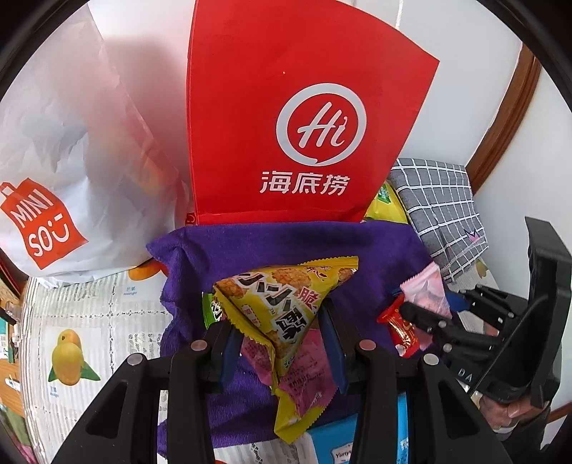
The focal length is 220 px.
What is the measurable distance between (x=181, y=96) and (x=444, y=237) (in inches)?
17.72

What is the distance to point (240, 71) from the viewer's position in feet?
0.372

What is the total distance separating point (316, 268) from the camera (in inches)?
4.37

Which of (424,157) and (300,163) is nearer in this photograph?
(300,163)

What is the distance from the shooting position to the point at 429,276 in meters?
0.167

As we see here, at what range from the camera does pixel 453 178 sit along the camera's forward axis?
0.378m

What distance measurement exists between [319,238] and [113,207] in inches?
8.94

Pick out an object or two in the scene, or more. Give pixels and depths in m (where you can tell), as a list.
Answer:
- purple cloth [271, 246]: 0.255 m
- yellow triangular snack packet [286, 303]: 0.097 m
- white MINISO bag [60, 154]
- small red packet [402, 328]: 0.207 m
- fruit-print cover [71, 349]

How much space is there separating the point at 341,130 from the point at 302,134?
3.7 centimetres

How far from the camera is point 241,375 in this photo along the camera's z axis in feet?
0.557

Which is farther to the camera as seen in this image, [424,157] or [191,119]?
[424,157]

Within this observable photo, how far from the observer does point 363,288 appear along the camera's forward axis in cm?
25.6

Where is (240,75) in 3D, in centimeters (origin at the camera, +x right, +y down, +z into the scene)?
(-2.9, -12.0, 11.7)

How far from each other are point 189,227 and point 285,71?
0.575ft

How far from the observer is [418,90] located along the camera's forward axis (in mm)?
144

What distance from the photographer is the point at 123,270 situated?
20.6 centimetres

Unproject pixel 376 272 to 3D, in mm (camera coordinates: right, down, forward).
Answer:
(127, 34, 275)

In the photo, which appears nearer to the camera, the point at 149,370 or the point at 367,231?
the point at 149,370
